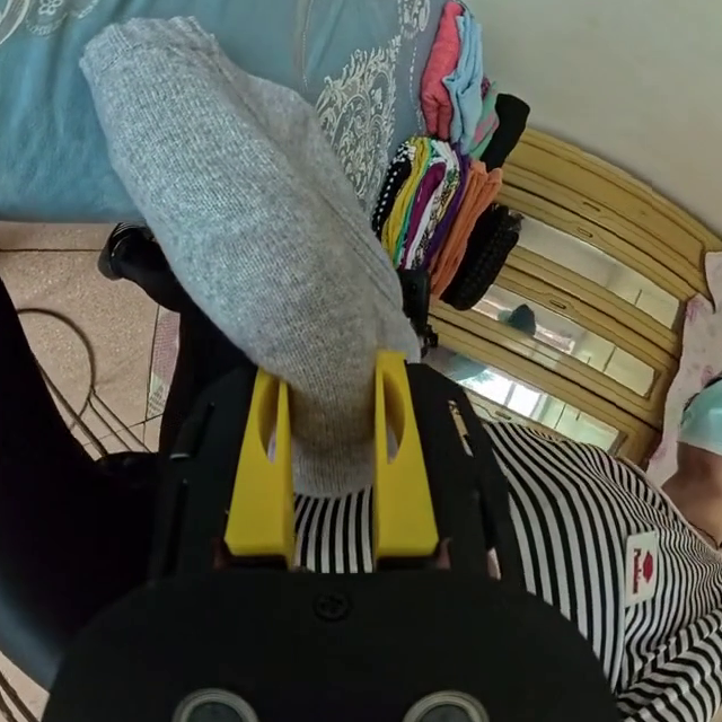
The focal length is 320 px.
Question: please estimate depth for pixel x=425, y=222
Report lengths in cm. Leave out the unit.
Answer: 74.9

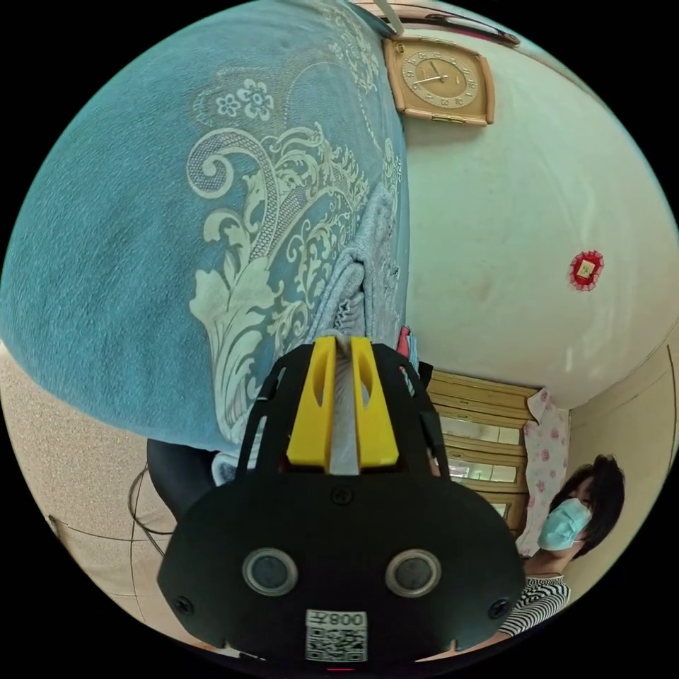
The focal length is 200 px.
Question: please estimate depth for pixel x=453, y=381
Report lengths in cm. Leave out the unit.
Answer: 190.6

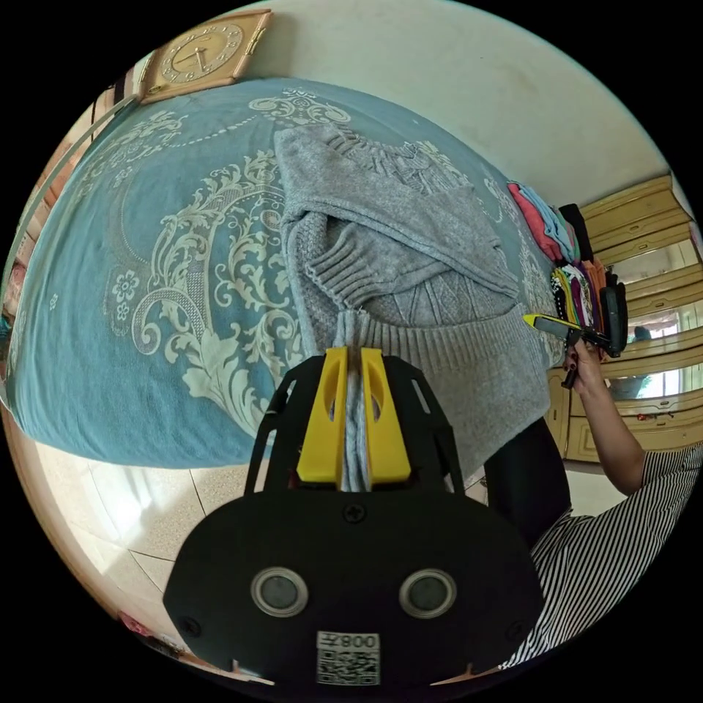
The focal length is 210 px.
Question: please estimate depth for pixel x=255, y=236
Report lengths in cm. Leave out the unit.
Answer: 20.3

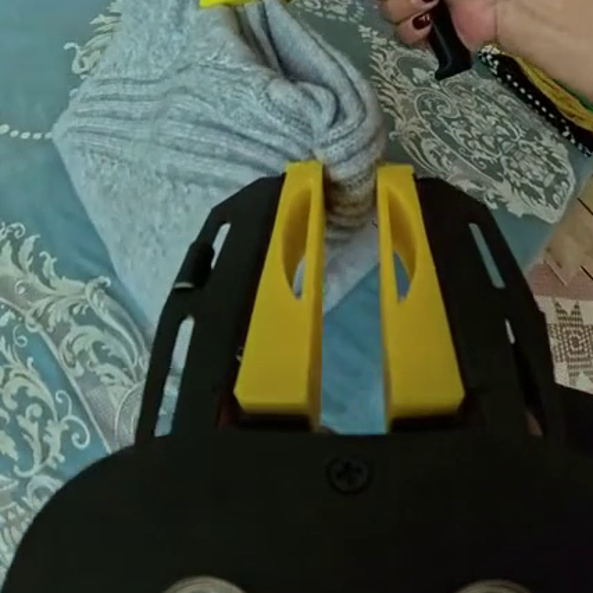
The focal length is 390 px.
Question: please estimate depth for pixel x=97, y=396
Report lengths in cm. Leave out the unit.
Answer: 31.6

